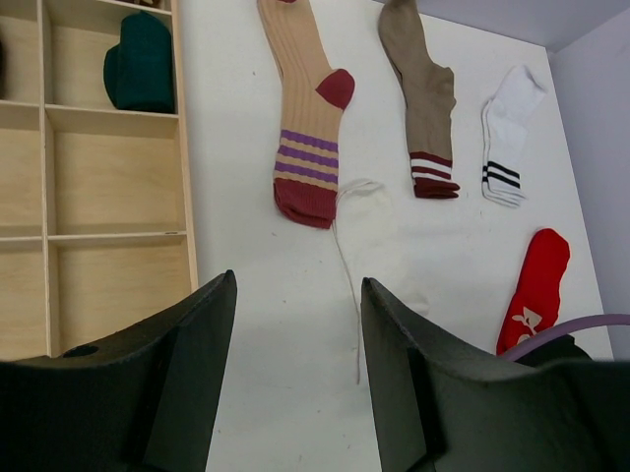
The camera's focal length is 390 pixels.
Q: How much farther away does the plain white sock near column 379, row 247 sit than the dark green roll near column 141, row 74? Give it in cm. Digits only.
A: 14.3
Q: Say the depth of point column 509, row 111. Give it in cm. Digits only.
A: 64.3
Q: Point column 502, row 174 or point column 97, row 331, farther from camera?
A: point column 502, row 174
